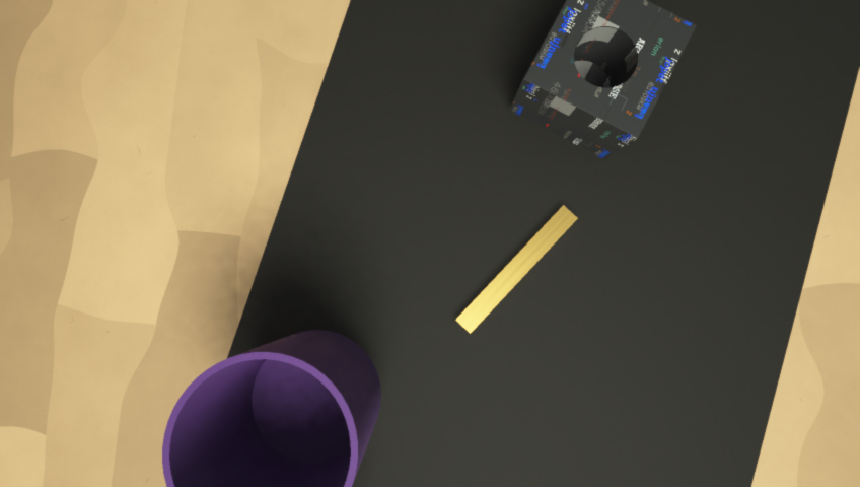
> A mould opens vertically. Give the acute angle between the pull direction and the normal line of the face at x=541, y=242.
0 deg
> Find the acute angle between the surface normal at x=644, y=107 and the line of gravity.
0 deg
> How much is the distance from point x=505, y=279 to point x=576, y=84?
0.108 meters
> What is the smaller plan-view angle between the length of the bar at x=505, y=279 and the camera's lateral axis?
46 deg
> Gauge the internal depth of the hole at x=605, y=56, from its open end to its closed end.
0.036 meters
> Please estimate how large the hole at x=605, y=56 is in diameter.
0.032 meters
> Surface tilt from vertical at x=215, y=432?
0 deg
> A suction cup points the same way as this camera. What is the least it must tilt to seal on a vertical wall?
86 deg
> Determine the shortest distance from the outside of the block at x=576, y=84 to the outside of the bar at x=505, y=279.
0.036 meters
